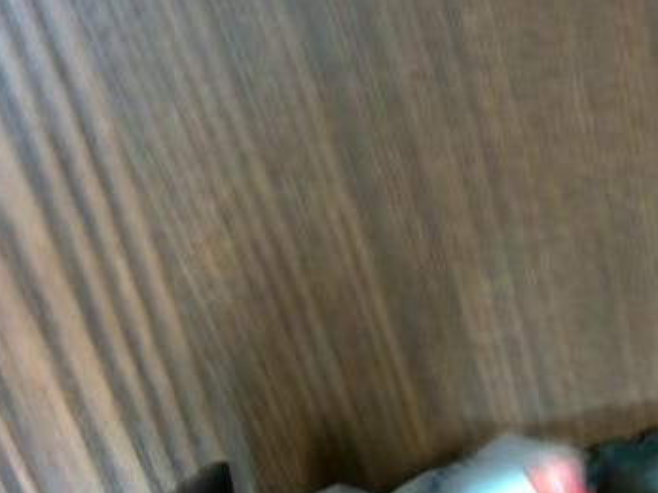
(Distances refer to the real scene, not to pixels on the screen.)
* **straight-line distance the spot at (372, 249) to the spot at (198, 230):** 1.3 inches
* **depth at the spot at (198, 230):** 4.5 inches
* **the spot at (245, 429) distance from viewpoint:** 4.8 inches
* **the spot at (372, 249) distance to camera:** 4.7 inches
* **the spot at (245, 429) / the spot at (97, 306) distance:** 1.4 inches
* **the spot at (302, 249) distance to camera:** 4.6 inches
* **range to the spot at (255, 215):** 4.5 inches
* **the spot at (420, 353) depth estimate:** 4.9 inches
